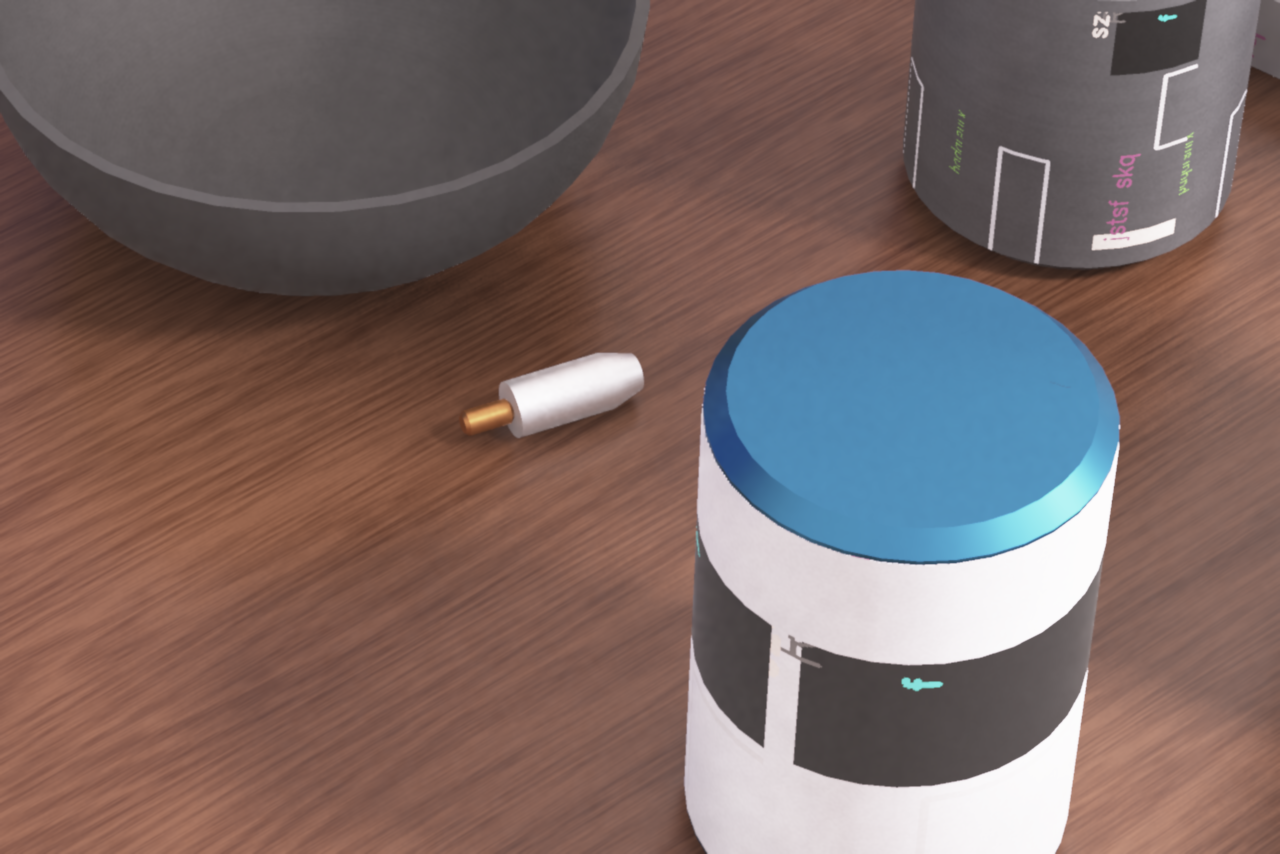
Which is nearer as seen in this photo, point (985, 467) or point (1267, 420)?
point (985, 467)

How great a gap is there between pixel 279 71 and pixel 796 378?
0.26 metres

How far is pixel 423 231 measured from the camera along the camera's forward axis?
905 millimetres

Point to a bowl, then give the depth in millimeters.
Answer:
[314, 126], 990 millimeters

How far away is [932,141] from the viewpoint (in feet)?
3.15

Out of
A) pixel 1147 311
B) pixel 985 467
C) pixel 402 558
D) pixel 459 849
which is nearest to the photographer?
pixel 985 467

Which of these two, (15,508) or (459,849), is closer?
(459,849)

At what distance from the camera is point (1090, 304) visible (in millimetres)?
959

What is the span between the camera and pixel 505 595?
2.927 ft

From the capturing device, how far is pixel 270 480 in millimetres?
914

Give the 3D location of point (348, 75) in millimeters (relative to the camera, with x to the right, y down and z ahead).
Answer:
(-66, -80, 1002)

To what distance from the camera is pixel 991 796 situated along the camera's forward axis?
803 millimetres

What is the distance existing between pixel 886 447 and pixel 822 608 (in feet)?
0.10

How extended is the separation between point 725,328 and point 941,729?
186 millimetres

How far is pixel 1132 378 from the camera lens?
94.3 cm

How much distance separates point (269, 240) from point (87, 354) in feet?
0.20

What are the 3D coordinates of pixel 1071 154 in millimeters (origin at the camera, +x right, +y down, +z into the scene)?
(92, -58, 937)

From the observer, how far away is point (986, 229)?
0.96 m

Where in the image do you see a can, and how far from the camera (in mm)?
[895,572], 756 mm
